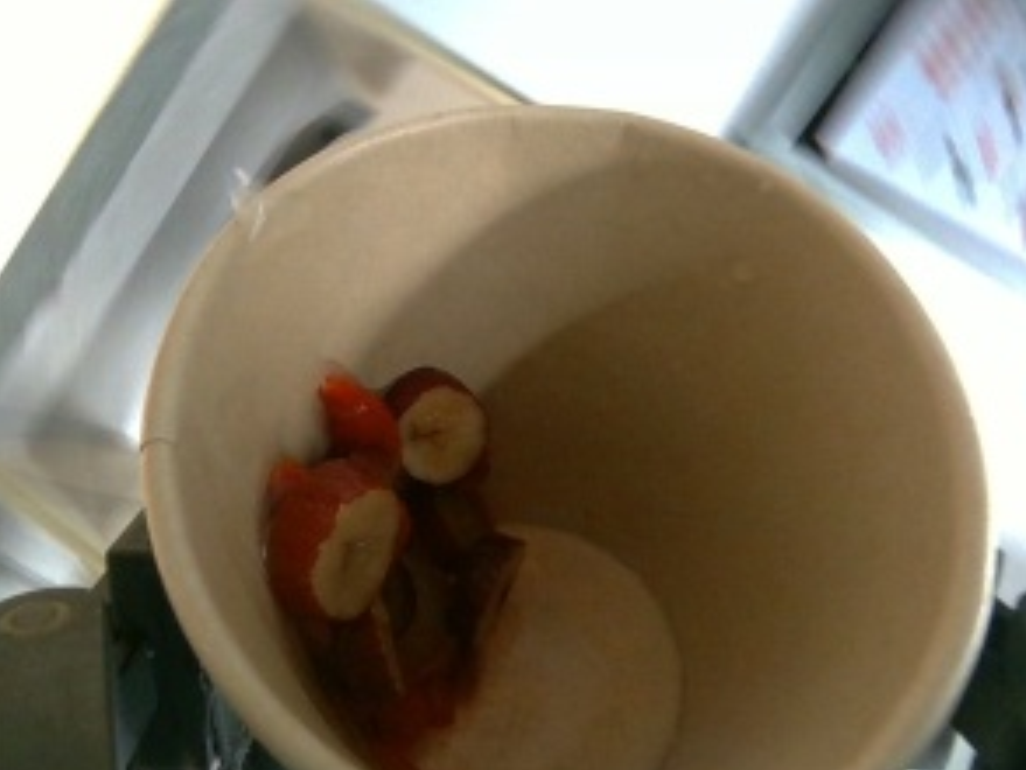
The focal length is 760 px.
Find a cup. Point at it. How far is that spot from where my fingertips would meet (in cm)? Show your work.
Where the fingertips would meet: pixel (509, 460), depth ~ 11.2 cm
Cup: pixel (688, 400), depth ~ 12.6 cm
Ahead = object depth - fingertip depth = 12.6 - 11.2 = 1.4 cm
Right of the fingertips ~ 3.1 cm
Down from the fingertips ~ -0.9 cm
Distance = sqrt(ahead**2 + right**2 + down**2) = sqrt(1.4**2 + 3.1**2 + (-0.9)**2) = 3.5 cm
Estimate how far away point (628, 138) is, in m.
0.09
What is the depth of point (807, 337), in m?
0.09
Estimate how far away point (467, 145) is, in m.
0.10
